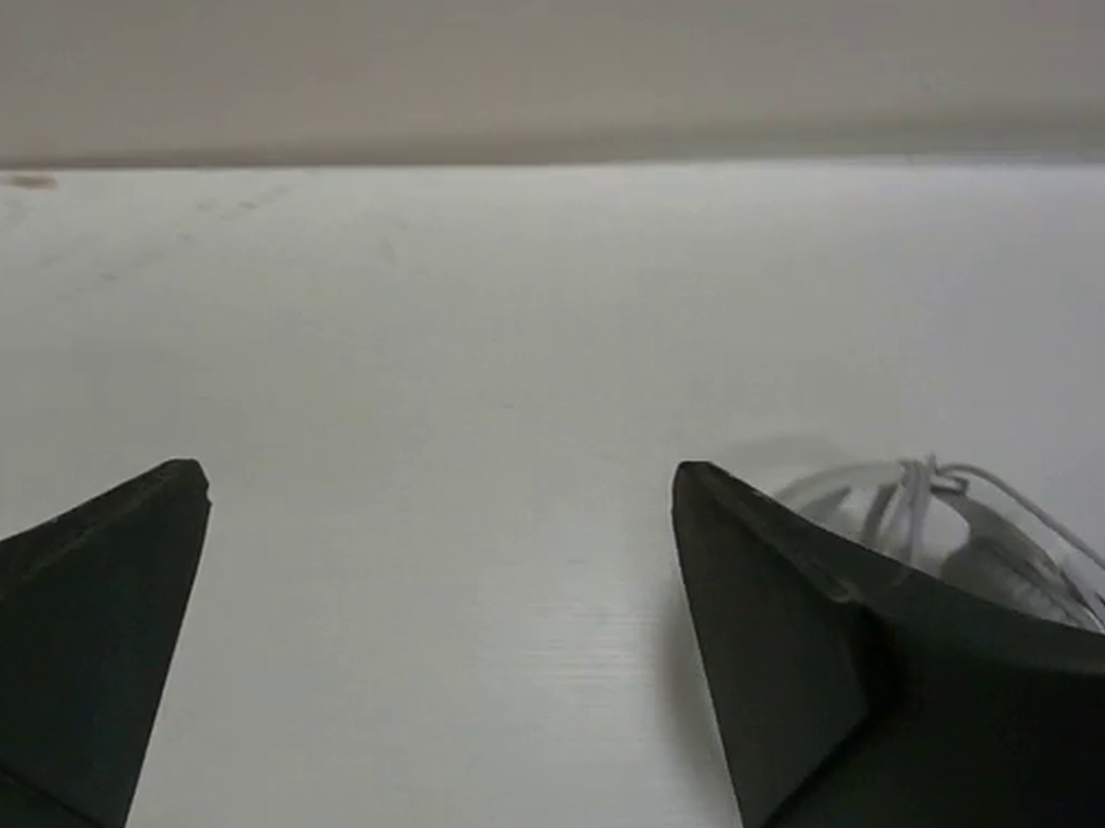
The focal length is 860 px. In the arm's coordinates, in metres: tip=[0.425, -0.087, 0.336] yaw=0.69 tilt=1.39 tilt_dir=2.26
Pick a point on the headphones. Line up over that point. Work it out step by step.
Headphones: at (890, 526)
Going straight down, the gripper lands at: (452, 727)
Error right in the image ~ 0.255 m
Error up in the image ~ 0.110 m
Image right, in the arm's axes = (cos(yaw), sin(yaw)) = (cos(0.69), sin(0.69)) = (0.771, 0.637)
Image up, in the arm's axes = (-sin(yaw), cos(yaw)) = (-0.637, 0.771)
Move = error right * image right + error up * image up = 0.255 * (0.771, 0.637) + 0.110 * (-0.637, 0.771) = (0.127, 0.247) m
Goal = tip + move = (0.425, -0.087) + (0.127, 0.247) = (0.552, 0.160) m
Length of the move = sqrt(0.127**2 + 0.247**2) = 0.278 m
Lined up before moving (within 0.02 m)? 0.278 >= 0.02, so no
